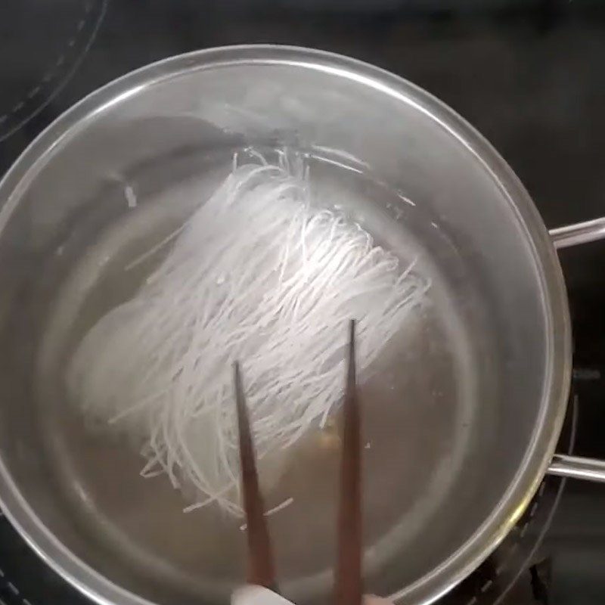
how far apart the point at (116, 378) and the wooden chopstick at pixel (252, 497)
Answer in mm. Leave out the unit. 88
how far apart the point at (376, 218) and the point at (401, 277)
Answer in mm. Leave out the unit. 30
Let me know whether the point at (116, 378) is farther from the camera than 300 mm. Yes
How far away does the wooden chopstick at pixel (252, 497) sit from the point where this was shot? Answer in mm. Leave out the unit. 538
